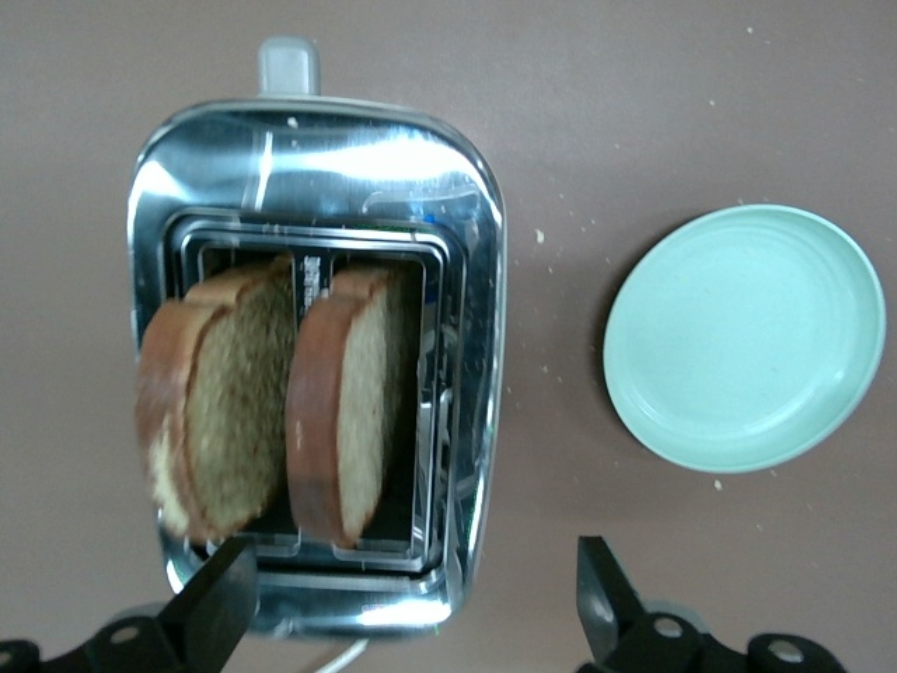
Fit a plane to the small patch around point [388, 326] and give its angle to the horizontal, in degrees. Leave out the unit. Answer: 72
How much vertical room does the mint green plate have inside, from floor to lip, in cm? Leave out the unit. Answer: 1.7
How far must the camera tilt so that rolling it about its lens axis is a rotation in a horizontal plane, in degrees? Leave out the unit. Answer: 15
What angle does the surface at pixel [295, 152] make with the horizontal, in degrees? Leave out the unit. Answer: 6
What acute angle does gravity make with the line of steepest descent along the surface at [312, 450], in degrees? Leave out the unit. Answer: 89
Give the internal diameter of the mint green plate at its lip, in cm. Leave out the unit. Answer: 18.8
